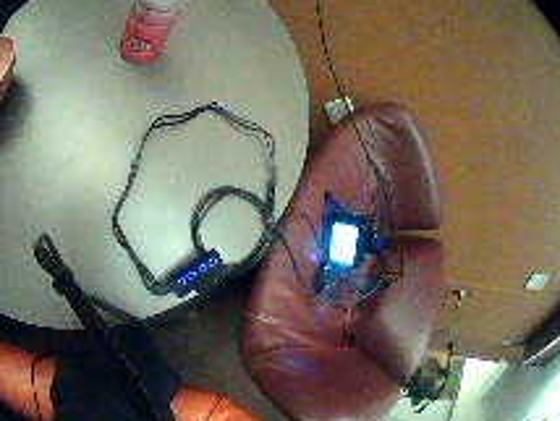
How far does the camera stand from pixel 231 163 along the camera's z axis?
33.4 centimetres

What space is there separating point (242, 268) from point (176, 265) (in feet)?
0.386

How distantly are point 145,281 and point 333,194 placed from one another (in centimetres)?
46.4

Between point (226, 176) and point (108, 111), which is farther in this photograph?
point (226, 176)

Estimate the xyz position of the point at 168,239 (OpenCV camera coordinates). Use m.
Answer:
(-0.154, 0.038, 0.246)

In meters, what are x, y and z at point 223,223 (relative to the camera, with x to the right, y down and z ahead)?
(-0.093, 0.021, 0.317)

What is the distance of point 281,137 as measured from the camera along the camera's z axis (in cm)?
43.3

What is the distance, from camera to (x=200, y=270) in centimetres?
24.7

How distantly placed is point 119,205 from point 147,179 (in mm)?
56

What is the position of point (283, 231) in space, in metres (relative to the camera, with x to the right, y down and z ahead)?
(0.009, 0.043, 0.409)

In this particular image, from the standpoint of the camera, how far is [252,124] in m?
0.352

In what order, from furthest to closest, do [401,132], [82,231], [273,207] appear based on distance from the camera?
[401,132] → [273,207] → [82,231]

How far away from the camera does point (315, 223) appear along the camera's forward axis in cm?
46.3

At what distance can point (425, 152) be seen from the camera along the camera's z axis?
576 mm

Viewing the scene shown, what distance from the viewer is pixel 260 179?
1.249 ft

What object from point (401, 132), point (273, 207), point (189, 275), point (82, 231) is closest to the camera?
point (82, 231)

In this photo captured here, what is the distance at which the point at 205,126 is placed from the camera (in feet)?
0.982

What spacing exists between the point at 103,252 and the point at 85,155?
0.401ft

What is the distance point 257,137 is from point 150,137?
0.206 meters

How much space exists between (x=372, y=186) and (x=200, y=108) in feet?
1.896

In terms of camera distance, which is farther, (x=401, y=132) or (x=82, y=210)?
(x=401, y=132)

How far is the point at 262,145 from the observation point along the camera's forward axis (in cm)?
39.2

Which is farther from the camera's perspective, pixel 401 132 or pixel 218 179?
pixel 401 132
